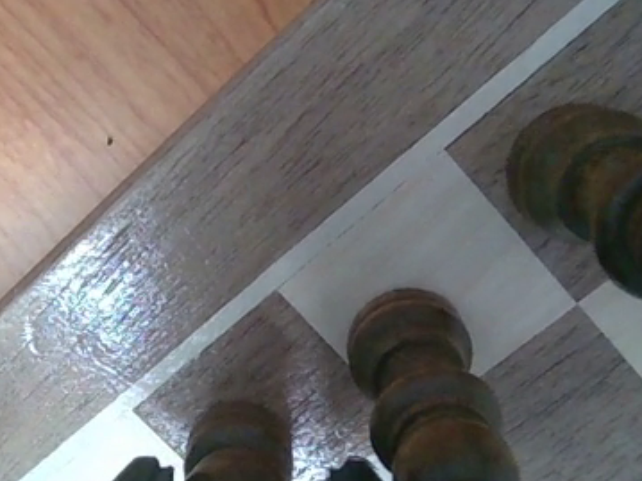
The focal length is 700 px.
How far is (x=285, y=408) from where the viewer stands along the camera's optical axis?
10.7 centimetres

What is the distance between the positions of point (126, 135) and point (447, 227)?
5.8 centimetres

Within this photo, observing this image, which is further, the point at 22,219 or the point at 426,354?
the point at 22,219

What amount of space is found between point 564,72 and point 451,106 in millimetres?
15

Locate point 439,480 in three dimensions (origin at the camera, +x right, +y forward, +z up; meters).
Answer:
(0.011, 0.067, -0.023)

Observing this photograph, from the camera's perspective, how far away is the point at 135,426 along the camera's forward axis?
0.11 m

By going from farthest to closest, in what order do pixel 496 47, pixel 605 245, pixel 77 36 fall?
pixel 77 36
pixel 496 47
pixel 605 245

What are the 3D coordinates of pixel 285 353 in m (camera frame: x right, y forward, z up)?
(-0.005, 0.105, -0.017)

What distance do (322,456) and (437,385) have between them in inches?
1.48

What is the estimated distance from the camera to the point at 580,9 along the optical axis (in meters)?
0.09

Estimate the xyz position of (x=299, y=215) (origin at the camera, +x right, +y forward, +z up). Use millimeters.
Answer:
(-3, 99, 3)

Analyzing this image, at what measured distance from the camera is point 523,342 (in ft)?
0.34

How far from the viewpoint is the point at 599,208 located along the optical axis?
71mm

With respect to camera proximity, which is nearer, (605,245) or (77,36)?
(605,245)

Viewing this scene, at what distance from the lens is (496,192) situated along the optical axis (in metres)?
0.10

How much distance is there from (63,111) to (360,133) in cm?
5.6

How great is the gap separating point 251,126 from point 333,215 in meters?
0.02

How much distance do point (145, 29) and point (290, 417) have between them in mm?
68

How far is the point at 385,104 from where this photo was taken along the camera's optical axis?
0.10 meters

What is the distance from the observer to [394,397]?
0.260 ft

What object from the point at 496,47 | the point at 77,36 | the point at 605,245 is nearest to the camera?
the point at 605,245

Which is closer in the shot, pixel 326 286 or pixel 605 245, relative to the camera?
pixel 605 245

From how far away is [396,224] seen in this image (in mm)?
100
